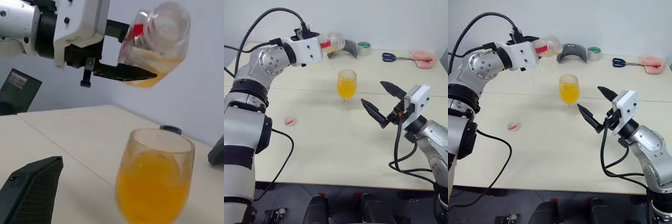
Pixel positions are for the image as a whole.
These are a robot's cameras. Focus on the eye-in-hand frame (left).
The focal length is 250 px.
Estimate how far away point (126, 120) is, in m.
0.772
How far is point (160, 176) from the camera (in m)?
0.190
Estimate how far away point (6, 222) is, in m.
0.060
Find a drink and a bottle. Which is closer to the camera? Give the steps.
Drink: at (160, 70), depth ≈ 27.3 cm
Bottle: at (160, 42), depth ≈ 22.4 cm
Compare the depths: 22.4 < 27.3
Closer: bottle
